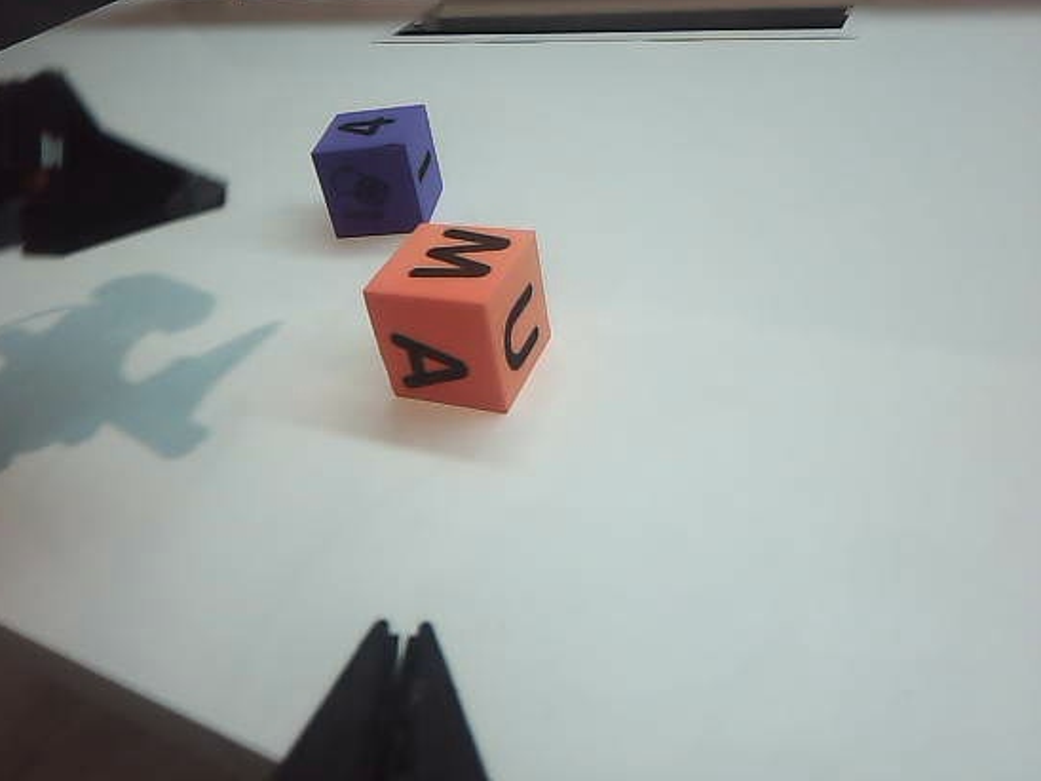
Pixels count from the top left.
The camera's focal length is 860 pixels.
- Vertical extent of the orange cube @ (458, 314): 5.1 centimeters
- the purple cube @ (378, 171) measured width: 6.3 centimeters
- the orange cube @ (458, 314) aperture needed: 7.2 centimeters
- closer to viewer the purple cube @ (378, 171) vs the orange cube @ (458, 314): The orange cube
